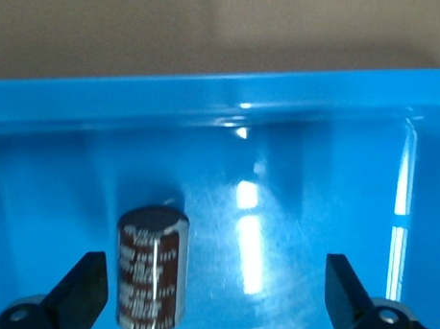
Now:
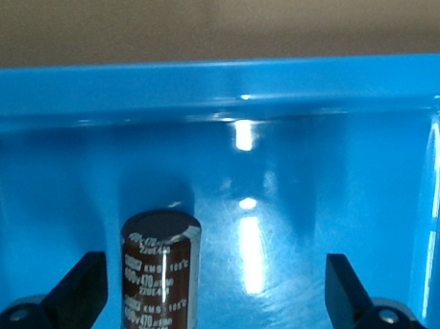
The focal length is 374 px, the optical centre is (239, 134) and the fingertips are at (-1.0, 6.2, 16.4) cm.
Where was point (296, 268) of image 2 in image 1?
[277, 261]
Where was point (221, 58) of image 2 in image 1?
[210, 71]
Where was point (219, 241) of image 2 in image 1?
[207, 235]
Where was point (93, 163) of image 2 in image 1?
[94, 162]
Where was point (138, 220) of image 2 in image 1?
[134, 214]
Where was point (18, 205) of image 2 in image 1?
[25, 201]
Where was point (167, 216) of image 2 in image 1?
[160, 211]
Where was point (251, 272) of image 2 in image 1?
[236, 264]
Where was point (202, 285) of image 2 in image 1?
[190, 275]
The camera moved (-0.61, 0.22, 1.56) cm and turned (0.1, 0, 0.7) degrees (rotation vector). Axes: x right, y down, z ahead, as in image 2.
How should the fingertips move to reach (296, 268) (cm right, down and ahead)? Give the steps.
Same point in image 1: (277, 261)
Lens distortion: small
Without the rotation = (277, 261) rotated by (-0.1, 0, -0.7) degrees = (279, 261)
Parallax in x = 279 − 296 = -17 px
Pixels from centre = 279 − 239 = 40 px
Depth = (focal length × move right − pixels from centre × move ahead) / parallax = (374 × (-0.61) − 40 × 1.56) / (-17) = (-228.14 − 62.4) / (-17) = -290.54 / (-17) = 17.1 cm
Right of the camera = (x − centre x) × depth / focal length = (296 − 239) × 17.1 / 374 = 2.6 cm
Down from the camera = (y − centre y) × depth / focal length = (268 − 134) × 17.1 / 374 = 6.1 cm
From the fingertips = (right, down, depth) − fingertips = (2.6, 6.1, 17.1) − (-1.0, 6.2, 16.4) = (3.6, -0.1, 0.7) cm
Between the fingers? maybe
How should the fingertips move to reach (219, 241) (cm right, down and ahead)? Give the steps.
Same point in image 1: (207, 235)
Lens distortion: small
Without the rotation = (207, 235) rotated by (-0.1, 0, -0.7) degrees = (208, 236)
Parallax in x = 208 − 219 = -11 px
Pixels from centre = 208 − 239 = -31 px
Depth = (focal length × move right − pixels from centre × move ahead) / parallax = (374 × (-0.61) − (-31) × 1.56) / (-11) = (-228.14 − (-48.36)) / (-11) = -179.78 / (-11) = 16.3 cm
Right of the camera = (x − centre x) × depth / focal length = (219 − 239) × 16.3 / 374 = -0.9 cm
Down from the camera = (y − centre y) × depth / focal length = (241 − 134) × 16.3 / 374 = 4.7 cm
From the fingertips = (right, down, depth) − fingertips = (-0.9, 4.7, 16.3) − (-1.0, 6.2, 16.4) = (0.1, -1.5, -0.1) cm
Between the fingers? maybe
